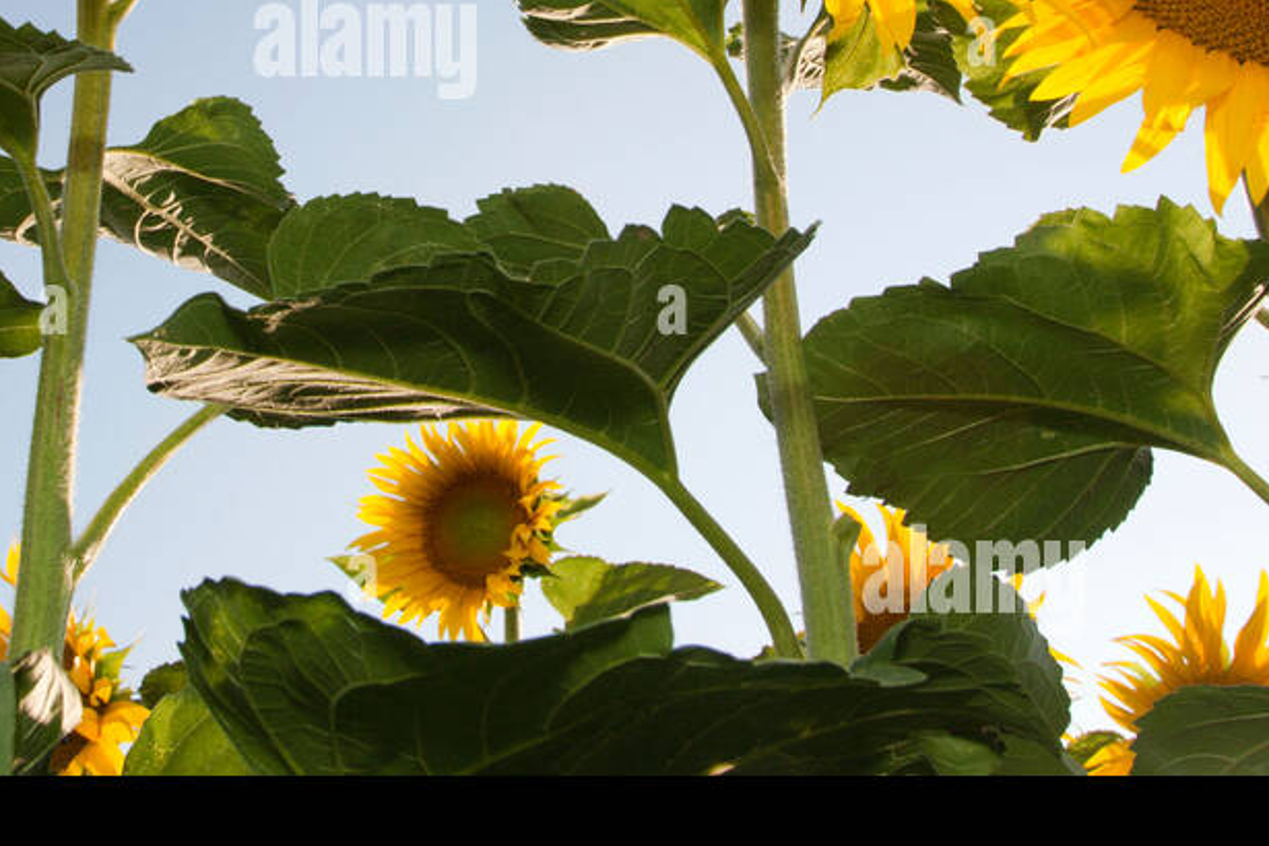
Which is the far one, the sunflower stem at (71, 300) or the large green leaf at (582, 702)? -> sunflower stem
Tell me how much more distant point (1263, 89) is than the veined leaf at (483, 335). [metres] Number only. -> 0.157
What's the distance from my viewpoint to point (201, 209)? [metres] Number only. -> 0.961
